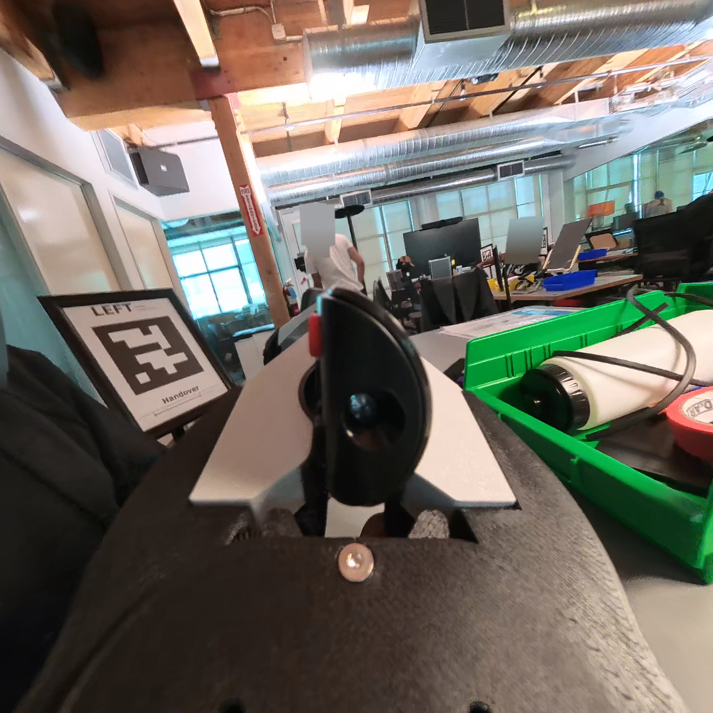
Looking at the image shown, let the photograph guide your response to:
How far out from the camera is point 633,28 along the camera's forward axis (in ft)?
8.27

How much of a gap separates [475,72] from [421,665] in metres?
3.75

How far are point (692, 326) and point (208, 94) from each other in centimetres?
362.1

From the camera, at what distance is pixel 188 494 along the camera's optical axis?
64mm

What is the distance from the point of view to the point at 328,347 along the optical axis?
69 mm

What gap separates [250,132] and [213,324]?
2572 mm

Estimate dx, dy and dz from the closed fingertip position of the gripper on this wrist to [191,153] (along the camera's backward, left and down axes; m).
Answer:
(-3.598, 2.067, -2.535)

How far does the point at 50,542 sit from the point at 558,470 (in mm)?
352

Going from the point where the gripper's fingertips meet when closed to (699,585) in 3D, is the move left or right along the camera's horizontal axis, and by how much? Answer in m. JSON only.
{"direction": "right", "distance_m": 0.179}

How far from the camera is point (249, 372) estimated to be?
4121 mm

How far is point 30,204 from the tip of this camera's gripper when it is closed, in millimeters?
3160

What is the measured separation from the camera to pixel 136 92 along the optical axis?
254.0 centimetres

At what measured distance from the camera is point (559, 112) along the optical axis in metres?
4.54

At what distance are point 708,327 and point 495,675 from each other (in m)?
0.41

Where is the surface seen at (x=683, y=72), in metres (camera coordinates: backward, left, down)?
(-4.219, -4.606, -3.999)

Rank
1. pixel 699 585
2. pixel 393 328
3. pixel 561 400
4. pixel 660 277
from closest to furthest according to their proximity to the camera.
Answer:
1. pixel 393 328
2. pixel 699 585
3. pixel 561 400
4. pixel 660 277

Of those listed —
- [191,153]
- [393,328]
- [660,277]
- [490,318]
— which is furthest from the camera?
[191,153]

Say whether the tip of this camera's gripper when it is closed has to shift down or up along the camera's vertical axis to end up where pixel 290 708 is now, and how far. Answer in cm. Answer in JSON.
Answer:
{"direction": "down", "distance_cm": 5.9}

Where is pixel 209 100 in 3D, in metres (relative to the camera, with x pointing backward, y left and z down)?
(-2.656, 1.307, -2.270)

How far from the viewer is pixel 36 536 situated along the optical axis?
0.645 feet

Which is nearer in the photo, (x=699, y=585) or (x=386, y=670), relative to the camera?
(x=386, y=670)

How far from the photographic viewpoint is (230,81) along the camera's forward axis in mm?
2613

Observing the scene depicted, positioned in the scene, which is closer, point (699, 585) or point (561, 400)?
point (699, 585)

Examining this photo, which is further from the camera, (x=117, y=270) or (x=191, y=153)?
(x=191, y=153)

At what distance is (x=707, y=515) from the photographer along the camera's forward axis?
0.13m

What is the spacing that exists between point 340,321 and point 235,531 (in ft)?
0.15

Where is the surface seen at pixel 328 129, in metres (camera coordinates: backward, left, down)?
(-4.134, 0.393, -3.138)
